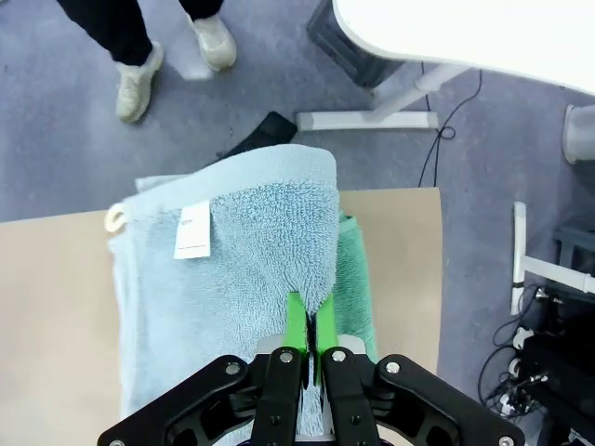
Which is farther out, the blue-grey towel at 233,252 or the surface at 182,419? The blue-grey towel at 233,252, it's more distant.
